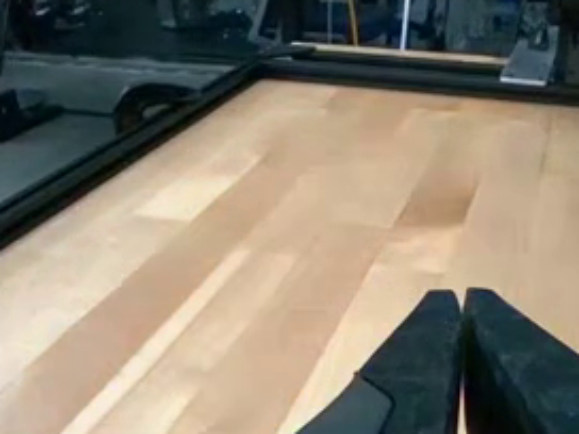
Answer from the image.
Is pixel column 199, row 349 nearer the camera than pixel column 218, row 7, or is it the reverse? pixel column 199, row 349
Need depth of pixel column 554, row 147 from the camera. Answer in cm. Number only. 60.0
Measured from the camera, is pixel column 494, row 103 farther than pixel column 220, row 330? Yep
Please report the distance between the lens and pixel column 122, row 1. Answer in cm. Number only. 372.1
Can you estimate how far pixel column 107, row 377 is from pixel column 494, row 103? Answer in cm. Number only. 50.9
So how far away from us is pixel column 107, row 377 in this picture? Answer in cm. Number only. 36.9
